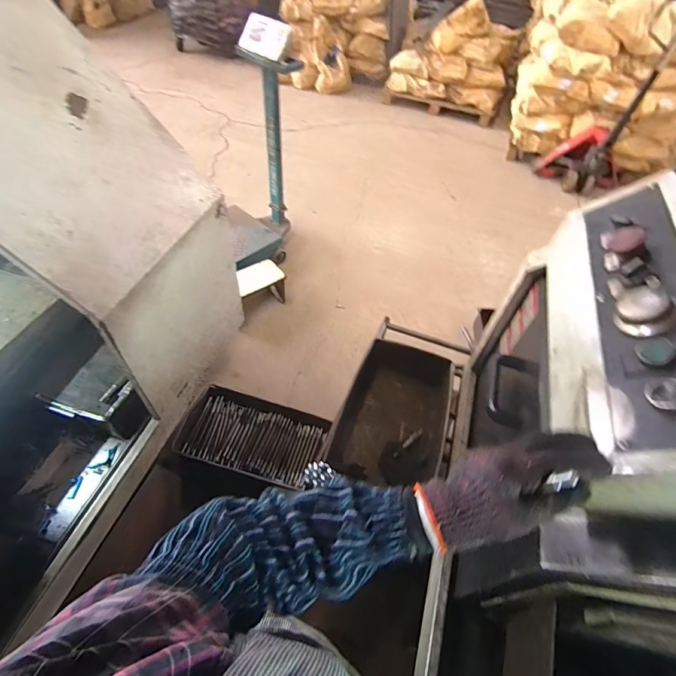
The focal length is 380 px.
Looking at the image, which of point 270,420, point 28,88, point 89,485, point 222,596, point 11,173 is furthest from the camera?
point 270,420

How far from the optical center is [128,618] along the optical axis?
8.94 inches

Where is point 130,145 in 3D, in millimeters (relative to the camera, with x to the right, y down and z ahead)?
(-389, -361, 722)

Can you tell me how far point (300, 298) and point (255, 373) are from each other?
60.2cm

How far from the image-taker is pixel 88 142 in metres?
0.666

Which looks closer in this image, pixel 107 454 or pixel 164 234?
pixel 164 234

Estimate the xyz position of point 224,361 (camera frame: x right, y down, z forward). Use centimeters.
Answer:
(-60.4, 12.2, 203.4)

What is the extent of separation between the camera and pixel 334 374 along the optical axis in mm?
2026

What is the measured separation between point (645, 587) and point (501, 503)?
7.95 inches

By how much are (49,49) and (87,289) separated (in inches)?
16.69

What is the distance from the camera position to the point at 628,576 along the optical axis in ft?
1.263

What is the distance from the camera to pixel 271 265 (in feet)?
7.204

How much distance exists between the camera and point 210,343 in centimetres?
102.7

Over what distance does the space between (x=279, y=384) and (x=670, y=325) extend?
1.728 meters

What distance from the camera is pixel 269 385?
6.488 ft

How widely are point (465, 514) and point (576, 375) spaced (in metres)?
0.226

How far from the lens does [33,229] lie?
569 mm

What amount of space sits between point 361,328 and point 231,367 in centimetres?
75.9

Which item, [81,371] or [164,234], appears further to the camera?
[81,371]

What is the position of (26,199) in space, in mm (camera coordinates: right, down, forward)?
(-460, -205, 568)

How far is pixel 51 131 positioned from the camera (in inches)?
24.63

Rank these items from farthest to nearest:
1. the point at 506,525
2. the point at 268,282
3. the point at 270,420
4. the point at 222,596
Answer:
the point at 268,282, the point at 270,420, the point at 506,525, the point at 222,596

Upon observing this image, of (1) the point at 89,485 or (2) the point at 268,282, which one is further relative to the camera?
(2) the point at 268,282
